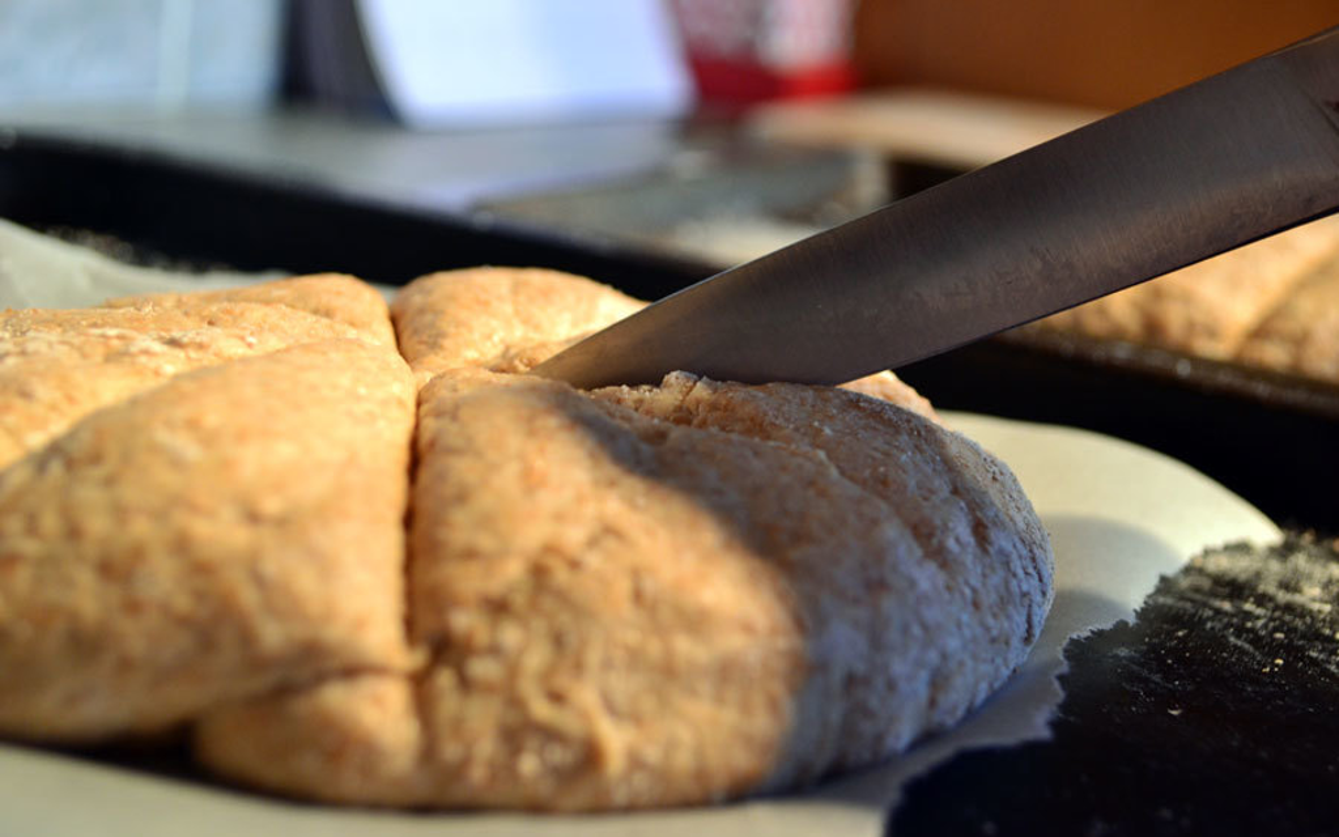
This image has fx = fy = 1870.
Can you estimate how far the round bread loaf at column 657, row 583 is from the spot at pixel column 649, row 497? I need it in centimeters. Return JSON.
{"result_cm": 1.7}
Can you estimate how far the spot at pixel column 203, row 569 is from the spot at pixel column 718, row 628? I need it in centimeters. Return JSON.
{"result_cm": 7.1}
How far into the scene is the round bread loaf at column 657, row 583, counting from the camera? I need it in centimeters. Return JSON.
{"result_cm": 26.4}
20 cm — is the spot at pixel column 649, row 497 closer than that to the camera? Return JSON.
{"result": false}
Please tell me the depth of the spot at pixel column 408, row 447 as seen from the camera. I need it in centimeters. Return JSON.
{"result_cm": 28.8}
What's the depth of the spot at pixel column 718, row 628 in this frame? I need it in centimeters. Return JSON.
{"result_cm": 26.3}
